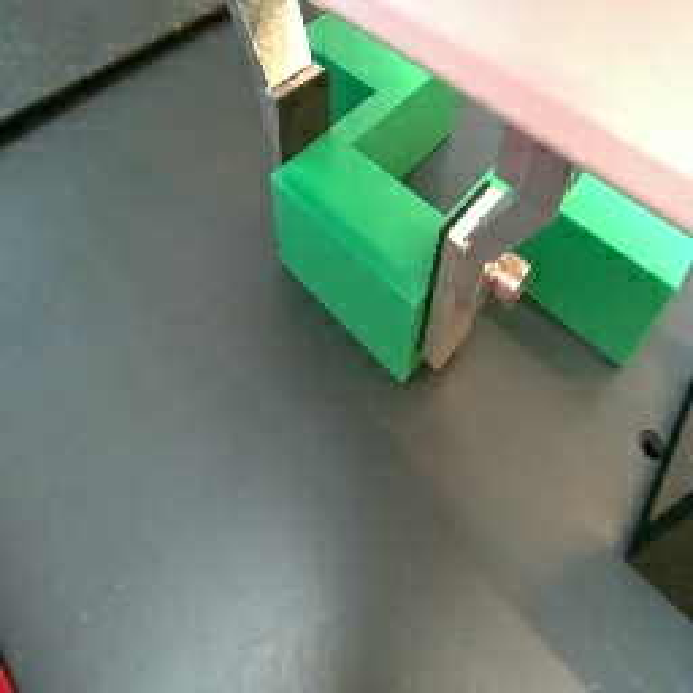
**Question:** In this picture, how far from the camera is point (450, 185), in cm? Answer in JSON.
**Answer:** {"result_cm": 18.4}

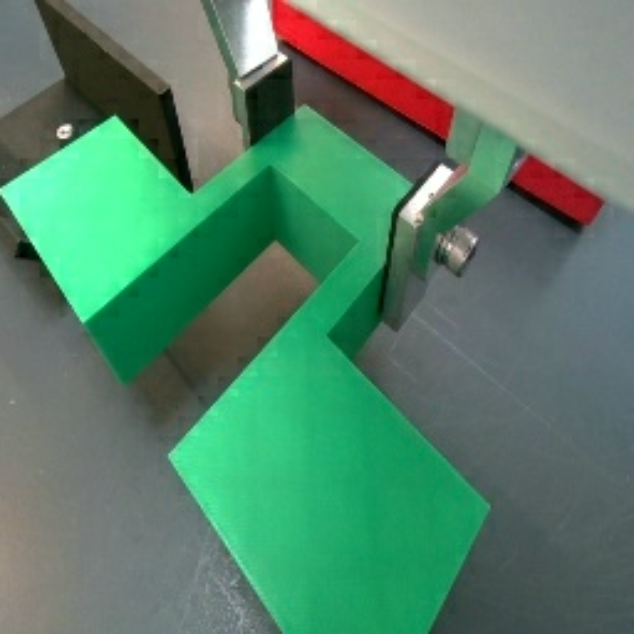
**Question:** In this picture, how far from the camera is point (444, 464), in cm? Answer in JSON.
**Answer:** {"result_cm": 9.5}

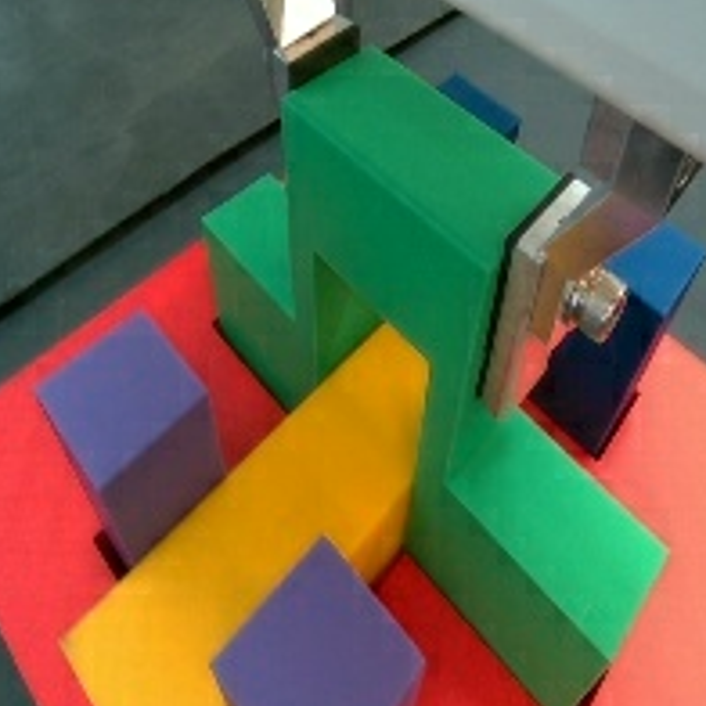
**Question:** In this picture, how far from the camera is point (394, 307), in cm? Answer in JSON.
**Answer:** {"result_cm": 13.3}

